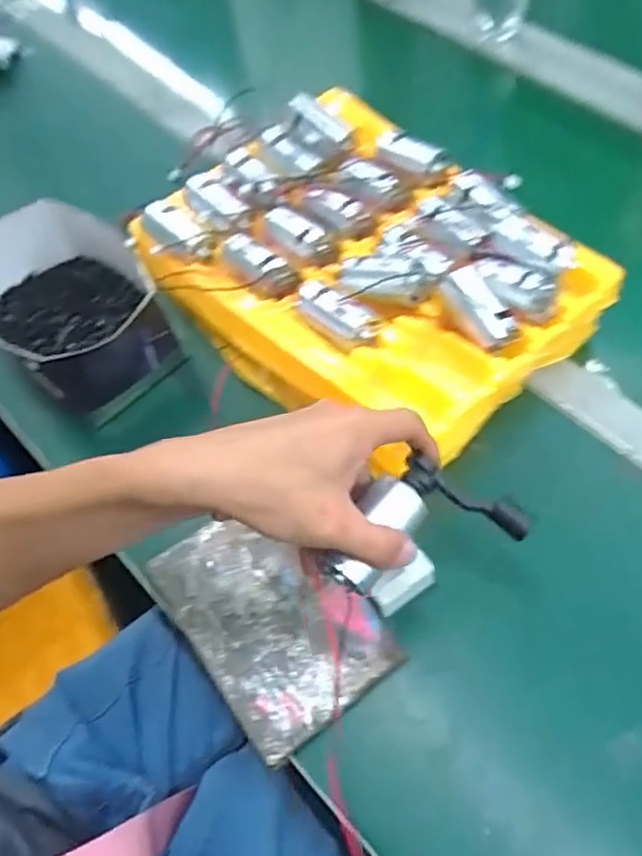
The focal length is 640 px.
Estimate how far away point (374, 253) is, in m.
0.463
